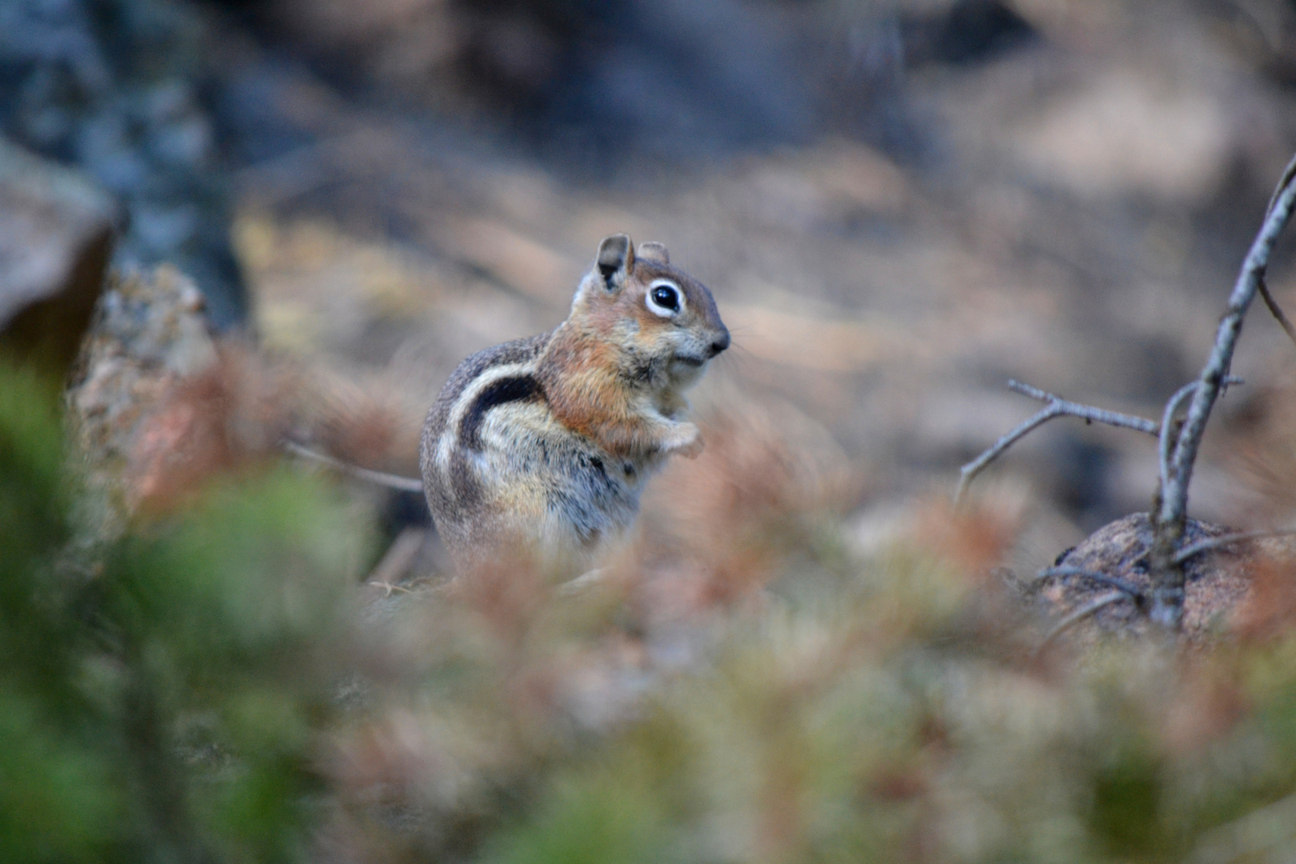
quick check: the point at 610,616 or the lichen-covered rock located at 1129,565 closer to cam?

The point at 610,616, it seems.

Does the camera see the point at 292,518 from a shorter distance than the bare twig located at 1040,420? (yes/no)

yes

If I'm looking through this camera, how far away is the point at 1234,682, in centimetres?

About 45.5 centimetres from the camera.

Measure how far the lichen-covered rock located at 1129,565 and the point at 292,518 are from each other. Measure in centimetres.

Around 38.0 centimetres, point to point.

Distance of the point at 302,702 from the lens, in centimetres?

I'd estimate 44.5 centimetres.

